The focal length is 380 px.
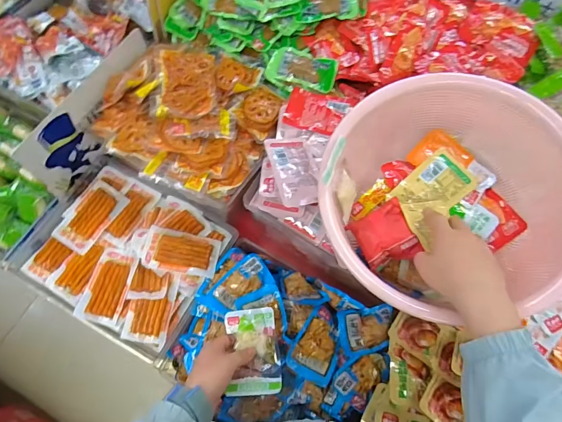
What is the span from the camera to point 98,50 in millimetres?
730

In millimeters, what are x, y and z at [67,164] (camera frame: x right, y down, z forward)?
(-373, -82, 675)

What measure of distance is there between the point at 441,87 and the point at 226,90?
1.159 feet

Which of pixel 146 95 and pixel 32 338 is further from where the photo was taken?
pixel 32 338

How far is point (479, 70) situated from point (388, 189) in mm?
250

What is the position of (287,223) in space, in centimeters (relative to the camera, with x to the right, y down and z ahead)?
(1.0, 1.9, 59.0)

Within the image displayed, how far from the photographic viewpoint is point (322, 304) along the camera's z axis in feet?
1.974

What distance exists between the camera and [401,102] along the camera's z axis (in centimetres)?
52.0

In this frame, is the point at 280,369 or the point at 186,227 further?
the point at 186,227

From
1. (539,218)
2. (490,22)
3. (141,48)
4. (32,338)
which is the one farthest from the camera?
(32,338)

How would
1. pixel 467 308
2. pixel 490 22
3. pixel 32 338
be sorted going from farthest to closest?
pixel 32 338, pixel 490 22, pixel 467 308

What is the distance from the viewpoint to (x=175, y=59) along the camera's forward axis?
0.642 metres

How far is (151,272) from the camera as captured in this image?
632 millimetres

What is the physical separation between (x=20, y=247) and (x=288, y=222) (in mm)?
462

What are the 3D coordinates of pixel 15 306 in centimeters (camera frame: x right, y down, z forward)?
(-99.5, 35.9, 146.4)

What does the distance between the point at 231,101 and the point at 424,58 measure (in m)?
0.326

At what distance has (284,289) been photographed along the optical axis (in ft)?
2.012

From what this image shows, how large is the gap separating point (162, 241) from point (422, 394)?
45.7 cm

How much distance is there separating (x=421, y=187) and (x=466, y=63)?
22.3cm

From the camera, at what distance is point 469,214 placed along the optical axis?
20.69 inches

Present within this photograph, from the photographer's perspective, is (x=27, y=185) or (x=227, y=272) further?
(x=27, y=185)

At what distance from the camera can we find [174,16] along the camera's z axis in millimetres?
678

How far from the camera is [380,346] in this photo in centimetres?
57.7
